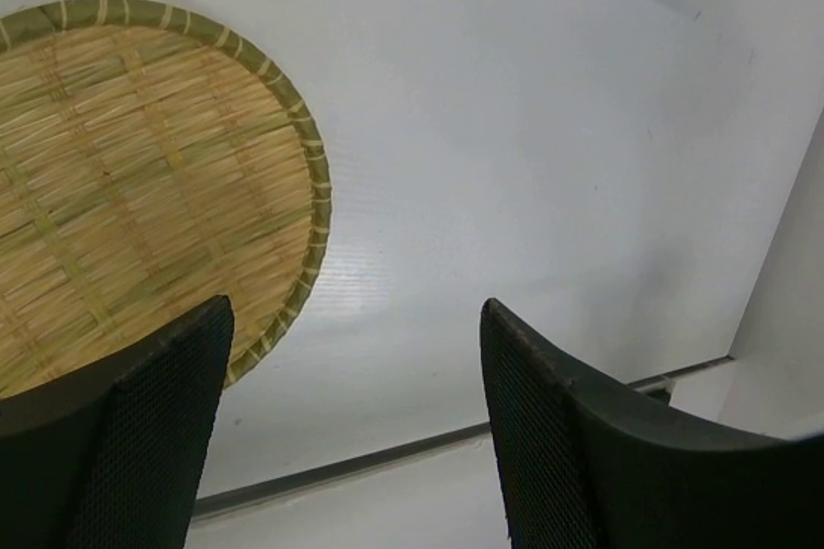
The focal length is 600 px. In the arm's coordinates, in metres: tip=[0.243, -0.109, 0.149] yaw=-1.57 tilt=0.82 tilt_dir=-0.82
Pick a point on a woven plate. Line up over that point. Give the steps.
Woven plate: at (89, 188)
Going straight down, the gripper lands at: (171, 189)
Error right in the image ≈ -0.031 m
Error up in the image ≈ 0.006 m
Image right, in the arm's axes = (cos(yaw), sin(yaw)) = (cos(-1.57), sin(-1.57)) = (0.001, -1.000)
Image up, in the arm's axes = (-sin(yaw), cos(yaw)) = (1.000, 0.001)
Move = error right × image right + error up × image up = -0.031 × (0.001, -1.000) + 0.006 × (1.000, 0.001) = (0.006, 0.031) m
New position = tip + move = (0.243, -0.109) + (0.006, 0.031) = (0.249, -0.078) m
Distance to move = √(0.006² + 0.031²) = 0.032 m
Already lined up (within 0.02 m)? 0.032 ≥ 0.02, so no
